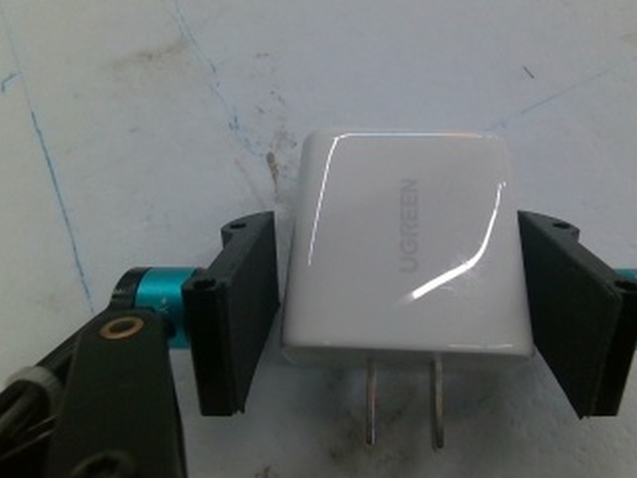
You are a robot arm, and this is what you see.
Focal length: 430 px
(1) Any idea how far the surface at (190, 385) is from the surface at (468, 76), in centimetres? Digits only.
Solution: 12
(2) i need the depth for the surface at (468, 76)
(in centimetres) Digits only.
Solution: 13
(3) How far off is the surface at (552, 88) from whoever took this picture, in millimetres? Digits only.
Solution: 130
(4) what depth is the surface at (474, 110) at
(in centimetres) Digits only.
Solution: 13
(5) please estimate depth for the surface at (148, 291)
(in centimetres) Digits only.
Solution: 8
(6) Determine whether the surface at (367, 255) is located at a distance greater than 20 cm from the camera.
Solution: no
